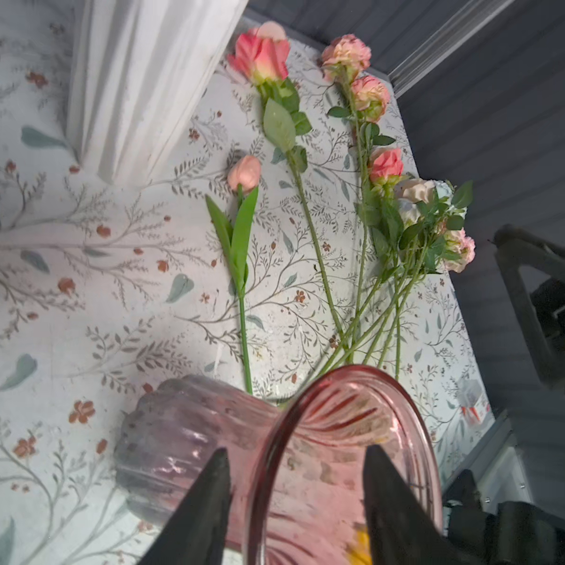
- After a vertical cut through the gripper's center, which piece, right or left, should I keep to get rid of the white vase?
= right
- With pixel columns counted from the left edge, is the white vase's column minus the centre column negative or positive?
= negative
